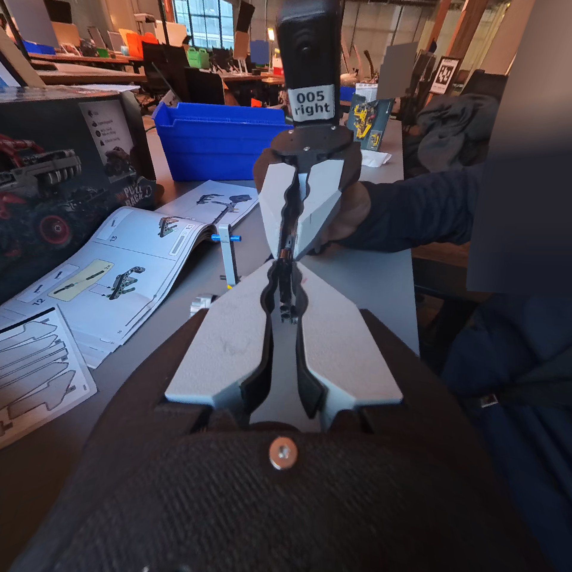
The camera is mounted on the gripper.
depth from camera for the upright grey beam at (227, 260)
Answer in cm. 20.2 centimetres.
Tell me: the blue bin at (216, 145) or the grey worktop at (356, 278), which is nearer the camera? The grey worktop.
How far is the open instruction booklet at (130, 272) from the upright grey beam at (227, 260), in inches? 4.9 inches.
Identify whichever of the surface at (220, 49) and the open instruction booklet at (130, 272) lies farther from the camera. The surface at (220, 49).
